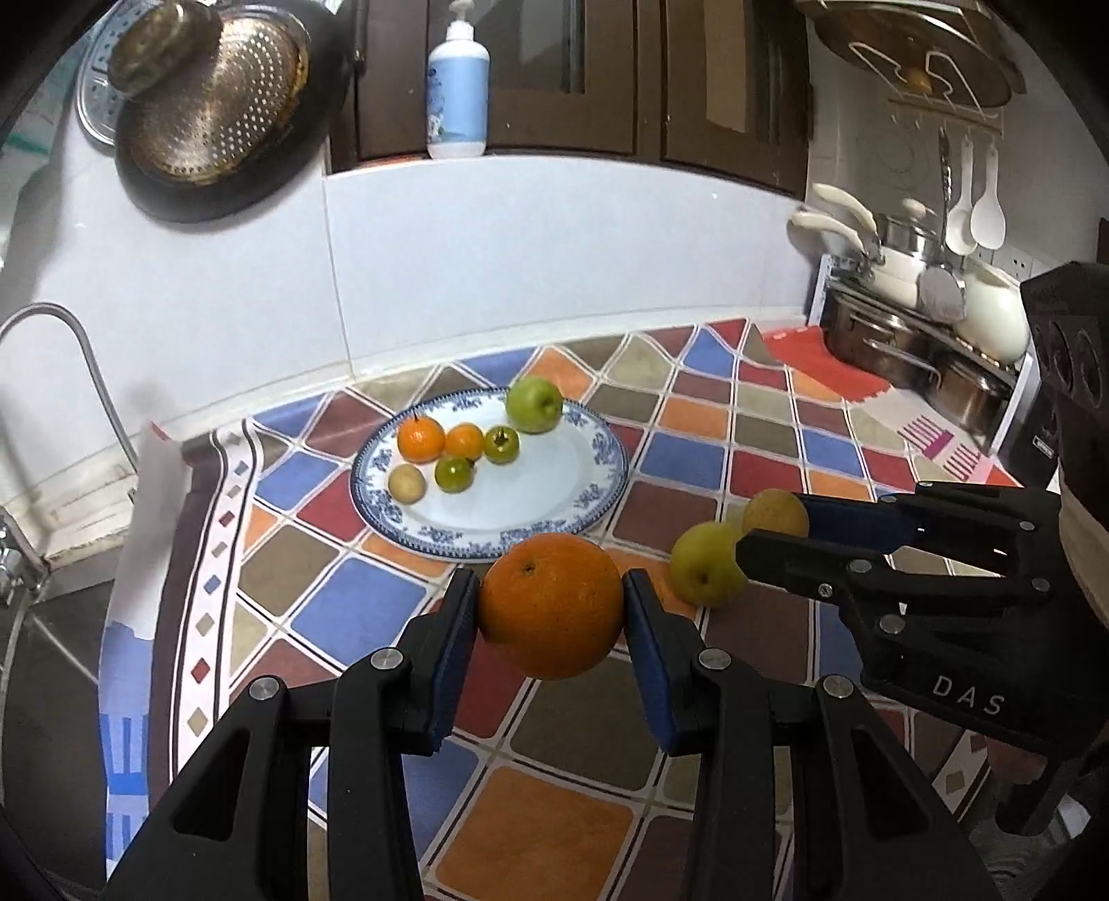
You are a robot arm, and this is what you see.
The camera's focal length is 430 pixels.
For the green apple @ (532,404), is its width over 0.07 metres?
no
The green apple @ (532,404) from the blue-patterned plate @ (555,513), distance? Roughly is fine.
0.11 metres
Which is the closer of the two, the big yellow-green apple @ (704,563) or the blue-patterned plate @ (555,513)?
the big yellow-green apple
